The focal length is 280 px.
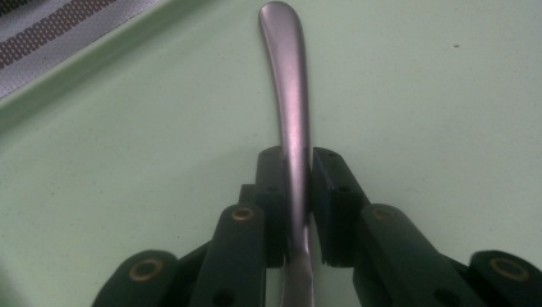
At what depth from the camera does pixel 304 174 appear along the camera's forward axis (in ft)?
0.310

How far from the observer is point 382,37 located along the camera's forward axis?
0.132 m

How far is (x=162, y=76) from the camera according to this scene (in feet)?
0.386

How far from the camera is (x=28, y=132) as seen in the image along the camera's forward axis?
10.8 centimetres

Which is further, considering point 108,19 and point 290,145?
point 108,19

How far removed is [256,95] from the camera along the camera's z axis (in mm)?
120

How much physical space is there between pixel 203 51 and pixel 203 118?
30mm

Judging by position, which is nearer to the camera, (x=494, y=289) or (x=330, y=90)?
(x=494, y=289)

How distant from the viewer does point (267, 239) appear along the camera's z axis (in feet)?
0.242

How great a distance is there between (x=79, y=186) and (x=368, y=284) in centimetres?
10.7

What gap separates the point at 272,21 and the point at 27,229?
0.400 ft

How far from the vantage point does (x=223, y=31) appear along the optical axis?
12.4 cm

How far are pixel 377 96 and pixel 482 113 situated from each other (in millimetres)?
52

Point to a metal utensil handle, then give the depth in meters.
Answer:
(288, 83), 0.106 meters

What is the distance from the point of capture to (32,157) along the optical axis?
107mm

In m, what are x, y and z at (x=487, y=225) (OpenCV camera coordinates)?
(0.094, 0.031, 0.119)

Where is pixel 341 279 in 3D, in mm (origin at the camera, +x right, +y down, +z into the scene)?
(27, 49, 107)
